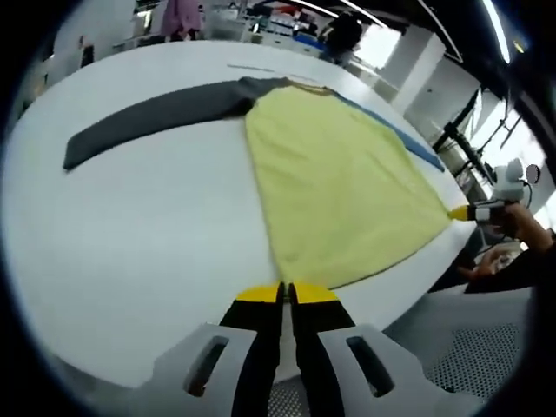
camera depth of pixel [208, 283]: 106 mm.
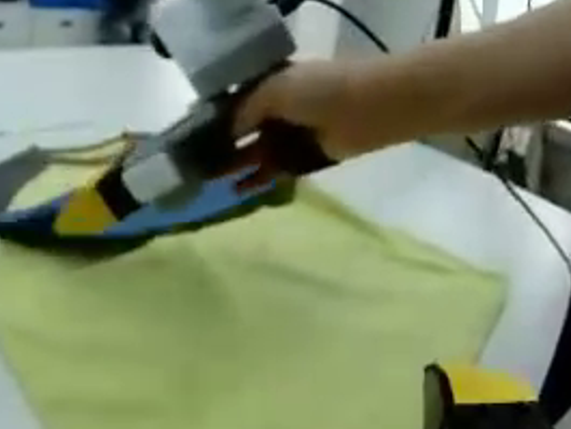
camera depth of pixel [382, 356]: 280 mm.
